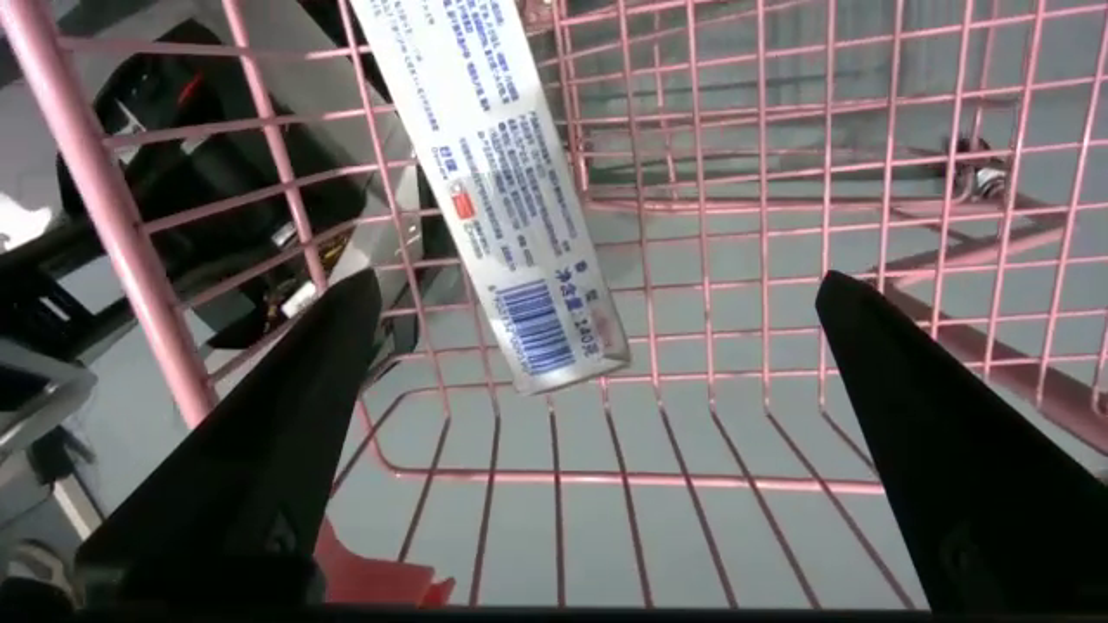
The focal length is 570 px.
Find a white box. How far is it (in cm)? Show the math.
Position in the image: (502, 206)
Edges: (438, 204), (562, 151)
Span in the image = √((562 - 438)² + (204 - 151)²) = 135 px
True span ≈ 4.1 cm
Depth = focal length · true span / span in the image = 570 · 4.1 / 135 = 17.3 cm
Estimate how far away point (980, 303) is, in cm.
82.3
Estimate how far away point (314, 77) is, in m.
0.600
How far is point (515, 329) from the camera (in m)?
0.187
